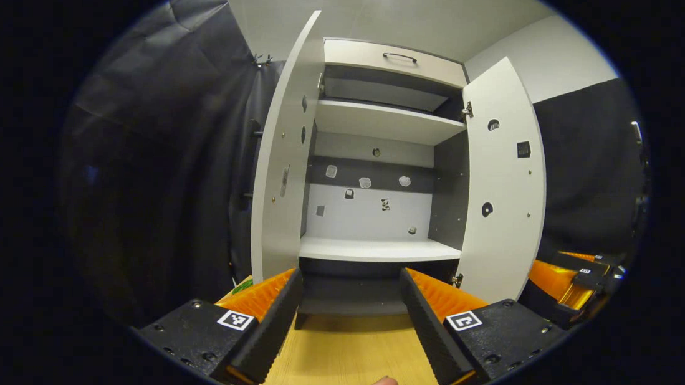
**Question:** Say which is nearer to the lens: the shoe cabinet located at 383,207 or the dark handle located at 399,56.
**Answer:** The dark handle

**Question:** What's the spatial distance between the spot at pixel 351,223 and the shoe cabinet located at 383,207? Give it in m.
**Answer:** 0.145 meters

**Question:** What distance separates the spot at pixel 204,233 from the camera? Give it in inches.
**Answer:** 28.1 inches

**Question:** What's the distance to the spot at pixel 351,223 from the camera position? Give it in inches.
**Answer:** 30.4 inches

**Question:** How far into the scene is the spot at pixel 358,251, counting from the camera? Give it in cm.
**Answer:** 54.6 centimeters

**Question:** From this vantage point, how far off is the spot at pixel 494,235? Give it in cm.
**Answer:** 36.3 centimeters

